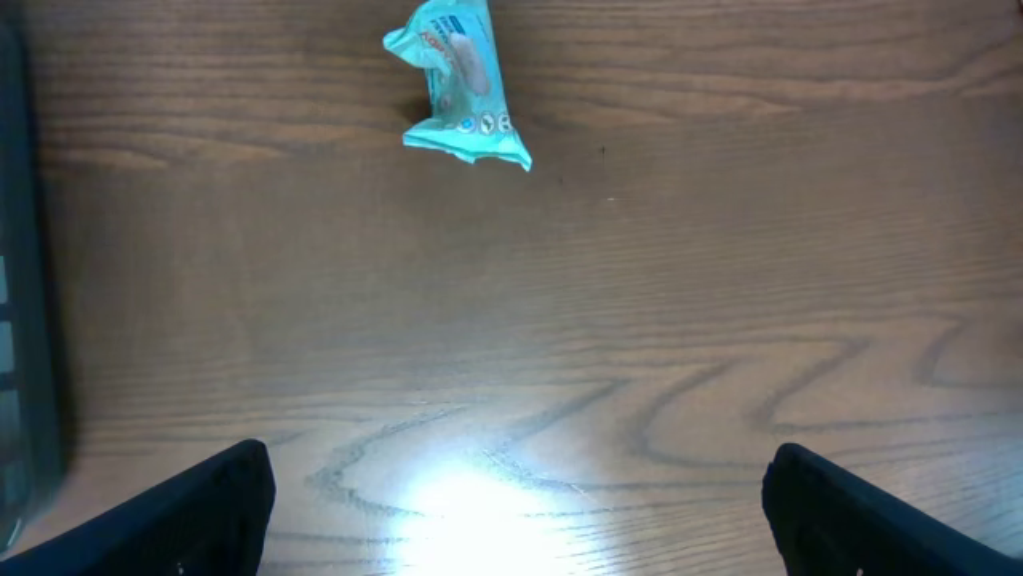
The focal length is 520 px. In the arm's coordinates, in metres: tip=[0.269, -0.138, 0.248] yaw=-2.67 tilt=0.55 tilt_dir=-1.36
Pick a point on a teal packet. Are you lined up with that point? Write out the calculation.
Teal packet: pixel (441, 42)
Where the gripper would land: (454, 366)
Gap right in the picture ≈ -0.013 m
Gap up in the picture ≈ 0.200 m
Picture right, in the arm's axes = (cos(yaw), sin(yaw)) = (cos(-2.67), sin(-2.67)) = (-0.891, -0.454)
Picture up, in the arm's axes = (-sin(yaw), cos(yaw)) = (0.454, -0.891)
Move = gap right × picture right + gap up × picture up = -0.013 × (-0.891, -0.454) + 0.200 × (0.454, -0.891) = (0.102, -0.172) m
Goal = tip + move = (0.269, -0.138) + (0.102, -0.172) = (0.371, -0.310) m
Length of the move = √(0.102² + (-0.172)²) = 0.200 m
Lined up (within 0.02 m)? 0.200 ≥ 0.02, so no
